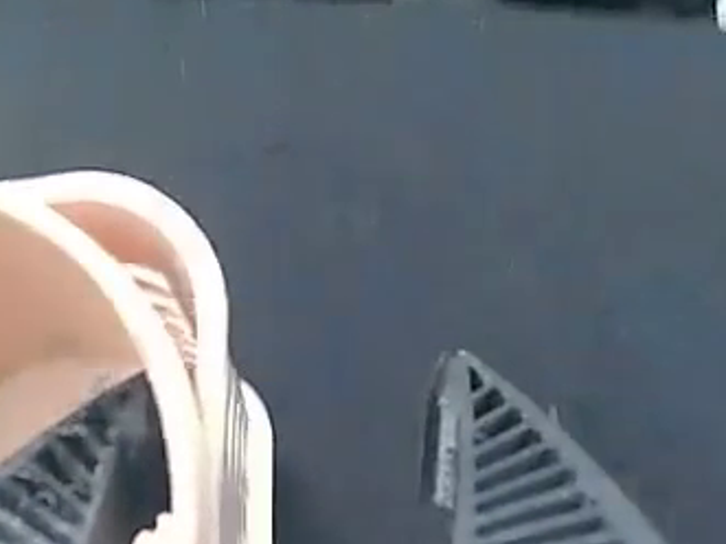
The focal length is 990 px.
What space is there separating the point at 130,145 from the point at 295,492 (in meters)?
0.136

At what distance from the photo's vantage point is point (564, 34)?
1.213 ft

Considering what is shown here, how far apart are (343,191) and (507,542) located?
9.21 inches

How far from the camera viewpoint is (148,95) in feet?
1.140

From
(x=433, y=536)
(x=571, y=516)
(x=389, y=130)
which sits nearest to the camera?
(x=571, y=516)

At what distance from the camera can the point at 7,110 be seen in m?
0.342

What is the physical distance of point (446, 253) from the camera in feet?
1.032

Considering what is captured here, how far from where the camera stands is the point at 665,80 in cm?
35.7

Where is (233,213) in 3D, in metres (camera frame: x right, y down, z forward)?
(-0.042, -0.019, 0.321)

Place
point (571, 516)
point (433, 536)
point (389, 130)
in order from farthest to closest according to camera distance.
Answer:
point (389, 130), point (433, 536), point (571, 516)

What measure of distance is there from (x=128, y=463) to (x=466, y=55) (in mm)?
275

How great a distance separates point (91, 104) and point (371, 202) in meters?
0.108

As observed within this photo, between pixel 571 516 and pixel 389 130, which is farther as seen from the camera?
pixel 389 130

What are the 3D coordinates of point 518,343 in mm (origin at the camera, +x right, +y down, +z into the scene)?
(45, 21, 298)

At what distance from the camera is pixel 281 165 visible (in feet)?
1.090

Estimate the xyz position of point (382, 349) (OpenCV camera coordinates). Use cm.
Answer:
(0.6, 2.3, 29.5)

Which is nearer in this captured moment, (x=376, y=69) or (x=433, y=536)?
(x=433, y=536)

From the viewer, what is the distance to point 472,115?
1.137 feet

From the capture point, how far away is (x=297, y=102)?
1.143 ft

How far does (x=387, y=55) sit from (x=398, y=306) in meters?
0.106

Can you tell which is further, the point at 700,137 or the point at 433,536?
the point at 700,137

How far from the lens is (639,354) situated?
29.8cm
